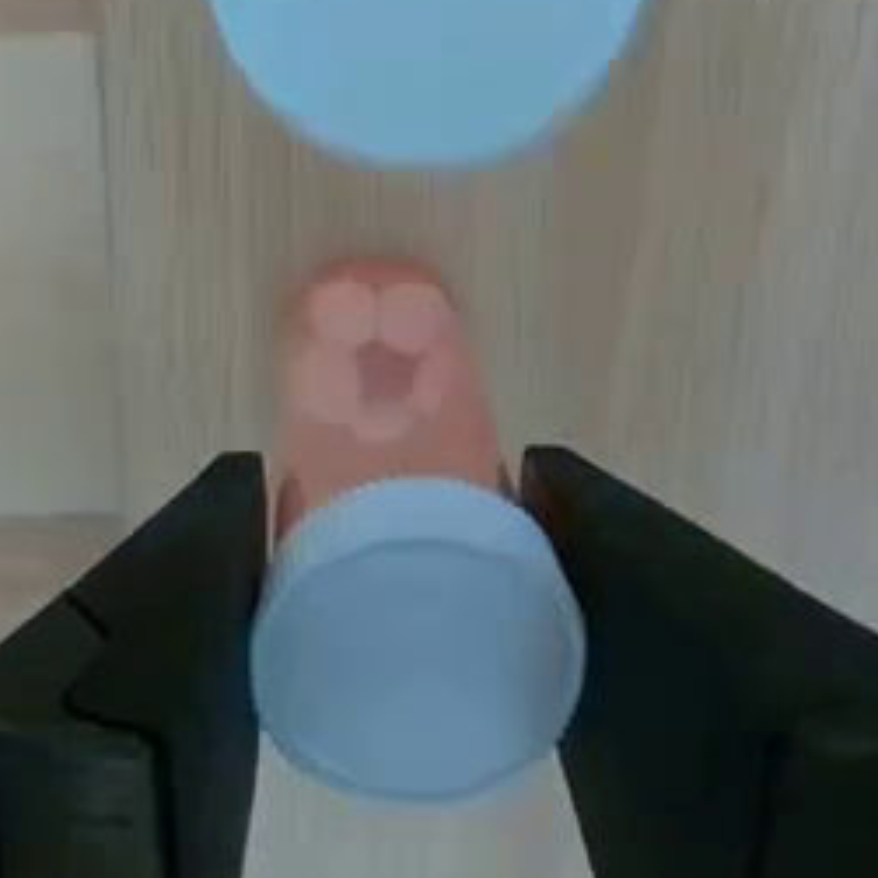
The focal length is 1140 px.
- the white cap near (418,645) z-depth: 8.1 cm
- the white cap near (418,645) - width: 2.4 cm
